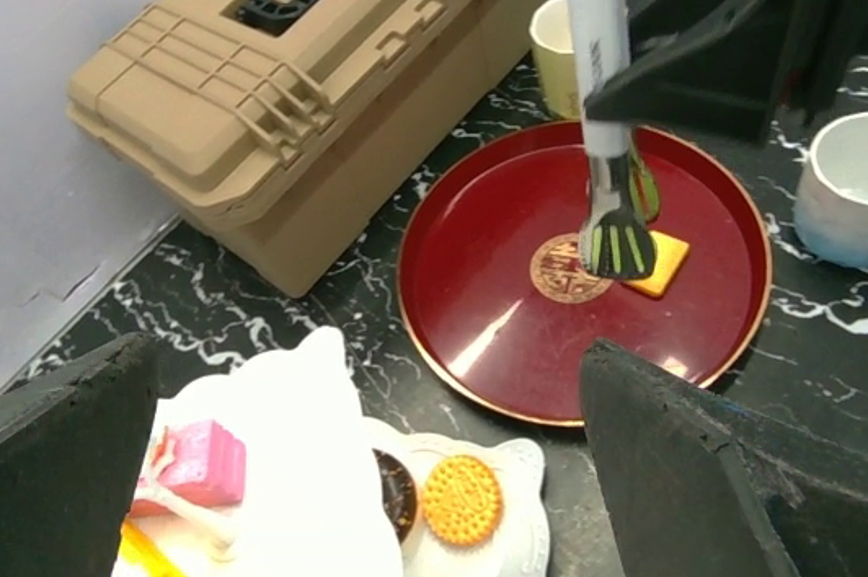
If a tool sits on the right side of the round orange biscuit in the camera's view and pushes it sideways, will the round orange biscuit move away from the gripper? No
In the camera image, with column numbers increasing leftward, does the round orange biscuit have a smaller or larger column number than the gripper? Smaller
